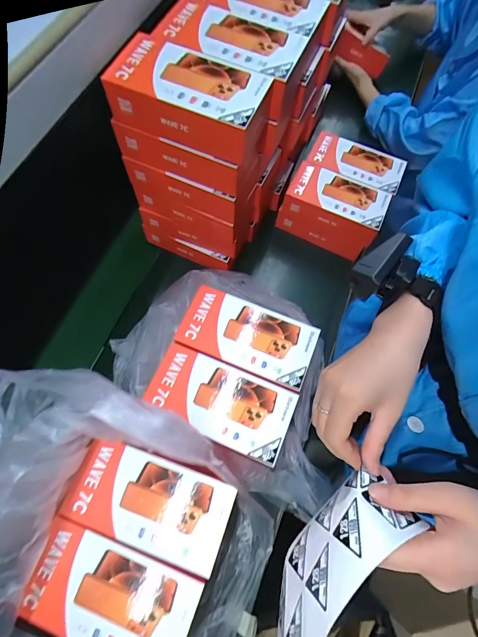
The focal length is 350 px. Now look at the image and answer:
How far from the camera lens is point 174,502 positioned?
1.302 ft

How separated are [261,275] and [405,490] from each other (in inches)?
18.34

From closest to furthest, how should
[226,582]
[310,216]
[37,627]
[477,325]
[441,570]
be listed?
[441,570] < [477,325] < [37,627] < [226,582] < [310,216]

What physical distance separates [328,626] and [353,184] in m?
0.657

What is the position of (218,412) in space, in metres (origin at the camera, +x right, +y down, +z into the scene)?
(-0.026, 0.117, 0.436)

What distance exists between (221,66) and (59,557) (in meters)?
0.592

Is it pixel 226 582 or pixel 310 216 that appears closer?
pixel 226 582

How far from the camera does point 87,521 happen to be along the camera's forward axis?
1.277 ft

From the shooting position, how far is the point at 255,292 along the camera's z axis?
0.639 m

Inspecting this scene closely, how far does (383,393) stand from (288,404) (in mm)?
178

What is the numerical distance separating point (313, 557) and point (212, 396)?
0.219 meters

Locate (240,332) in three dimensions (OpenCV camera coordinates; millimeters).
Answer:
(2, 19, 478)

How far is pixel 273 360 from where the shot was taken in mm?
465

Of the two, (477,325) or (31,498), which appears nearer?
(477,325)

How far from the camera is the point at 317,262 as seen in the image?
2.429 ft

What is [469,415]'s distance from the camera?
1.067 feet

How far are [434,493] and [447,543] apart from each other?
34 mm

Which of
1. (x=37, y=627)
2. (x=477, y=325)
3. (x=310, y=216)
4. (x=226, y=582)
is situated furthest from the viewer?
(x=310, y=216)

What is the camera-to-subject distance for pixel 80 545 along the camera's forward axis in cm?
38.2

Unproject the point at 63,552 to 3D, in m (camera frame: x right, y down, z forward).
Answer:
(-0.190, 0.253, 0.378)

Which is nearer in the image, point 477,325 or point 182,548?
point 477,325

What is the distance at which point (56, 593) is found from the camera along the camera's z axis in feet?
1.197

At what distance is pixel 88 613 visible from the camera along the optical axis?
35.8 centimetres
